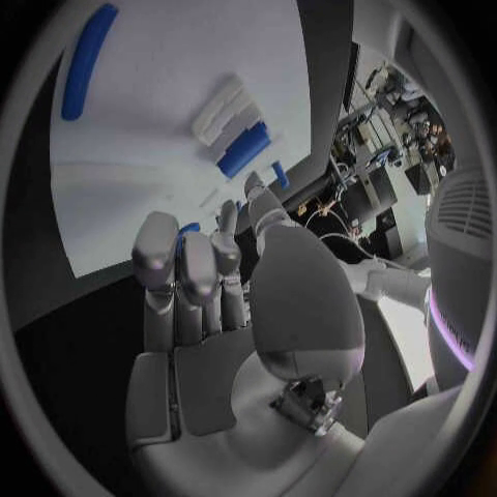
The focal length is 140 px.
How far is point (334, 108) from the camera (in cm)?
16.0
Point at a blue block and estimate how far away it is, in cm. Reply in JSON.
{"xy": [243, 150], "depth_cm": 13.1}
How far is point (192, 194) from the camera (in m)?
0.203
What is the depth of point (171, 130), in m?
0.096
